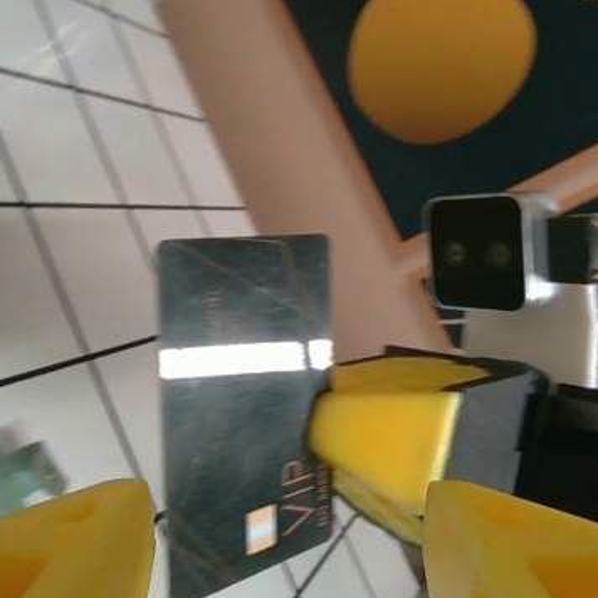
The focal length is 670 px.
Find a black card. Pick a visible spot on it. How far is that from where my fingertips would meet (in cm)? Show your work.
Where the fingertips would meet: pixel (288, 512), depth ≈ 9.4 cm
Black card: pixel (246, 346), depth ≈ 16.2 cm
Forward = object depth − fingertip depth = 16.2 − 9.4 = 6.8 cm
Right of the fingertips ≈ -0.9 cm
Down from the fingertips ≈ -1.6 cm
Total distance = √(forward² + right² + down²) = √(6.8² + (-0.9)² + (-1.6)²) = 7.0 cm
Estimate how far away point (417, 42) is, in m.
0.664
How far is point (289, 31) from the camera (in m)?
0.715
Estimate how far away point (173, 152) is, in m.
0.591
